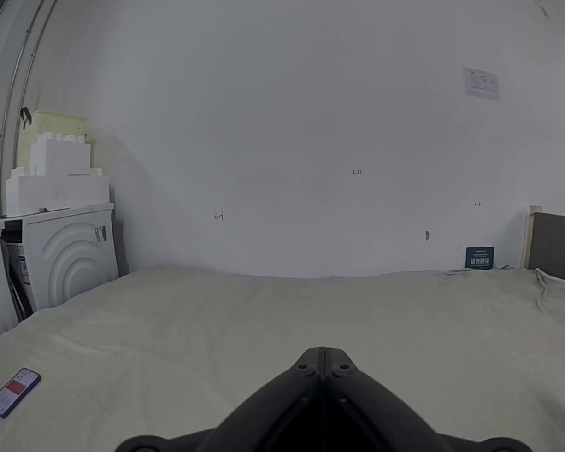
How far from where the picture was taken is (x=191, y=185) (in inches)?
49.26

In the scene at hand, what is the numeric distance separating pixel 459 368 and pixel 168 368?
619mm

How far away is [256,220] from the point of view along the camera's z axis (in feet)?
3.974

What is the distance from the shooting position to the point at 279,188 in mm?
1176

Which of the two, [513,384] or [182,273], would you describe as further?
[182,273]

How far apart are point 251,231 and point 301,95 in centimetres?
67.6

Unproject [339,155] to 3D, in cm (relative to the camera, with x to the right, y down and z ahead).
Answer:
(24.8, -31.8, 111.3)

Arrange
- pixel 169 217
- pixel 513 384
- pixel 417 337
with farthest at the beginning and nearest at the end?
pixel 169 217 > pixel 417 337 > pixel 513 384

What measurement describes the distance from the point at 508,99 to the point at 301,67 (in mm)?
1102

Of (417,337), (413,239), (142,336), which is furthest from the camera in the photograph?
(413,239)

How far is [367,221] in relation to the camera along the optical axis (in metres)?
1.124

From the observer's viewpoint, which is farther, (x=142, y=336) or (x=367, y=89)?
(x=367, y=89)

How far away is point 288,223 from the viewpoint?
1187mm

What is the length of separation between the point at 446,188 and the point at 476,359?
0.859 meters

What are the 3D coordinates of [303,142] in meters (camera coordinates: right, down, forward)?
(0.089, -0.377, 1.134)

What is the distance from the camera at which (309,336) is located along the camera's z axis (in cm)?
61.8

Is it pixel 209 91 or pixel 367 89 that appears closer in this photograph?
pixel 367 89

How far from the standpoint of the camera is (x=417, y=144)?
1045mm

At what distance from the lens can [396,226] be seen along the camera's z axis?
3.620 feet

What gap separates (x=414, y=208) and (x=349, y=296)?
535mm

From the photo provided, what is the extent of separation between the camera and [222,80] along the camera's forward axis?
116.3cm

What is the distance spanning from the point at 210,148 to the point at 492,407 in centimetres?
136.5

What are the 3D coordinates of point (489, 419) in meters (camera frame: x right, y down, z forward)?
(0.328, 0.326, 0.255)
